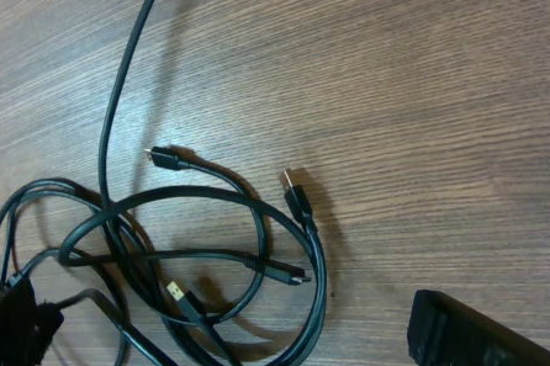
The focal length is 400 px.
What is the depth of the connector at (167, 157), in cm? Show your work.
True size ≈ 2.6 cm
Edges: (147, 155), (183, 160)
Size in the image = √((183 − 147)² + (160 − 155)²) = 36 px
Distance from the camera = focal length × true size / size in the image = 400 × 2.6 / 36 = 28.9 cm
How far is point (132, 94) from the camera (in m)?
0.289
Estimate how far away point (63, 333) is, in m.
0.345
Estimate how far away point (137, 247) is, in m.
0.297
